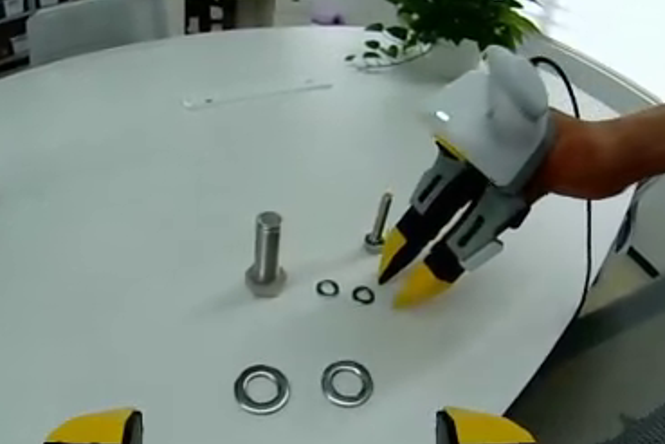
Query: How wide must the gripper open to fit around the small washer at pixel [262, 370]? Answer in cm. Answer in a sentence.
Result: The small washer at pixel [262, 370] is approximately 3.6 centimetres in width.
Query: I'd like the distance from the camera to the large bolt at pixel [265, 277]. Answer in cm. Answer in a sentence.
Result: Seen from the camera, the large bolt at pixel [265, 277] lies at a depth of 29.5 centimetres.
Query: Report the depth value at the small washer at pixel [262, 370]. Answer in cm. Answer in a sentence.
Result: The distance from the camera to the small washer at pixel [262, 370] is 25.3 centimetres.
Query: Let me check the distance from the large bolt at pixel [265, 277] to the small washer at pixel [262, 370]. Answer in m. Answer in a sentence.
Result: Measured point to point, the large bolt at pixel [265, 277] and the small washer at pixel [262, 370] are 0.075 metres apart.
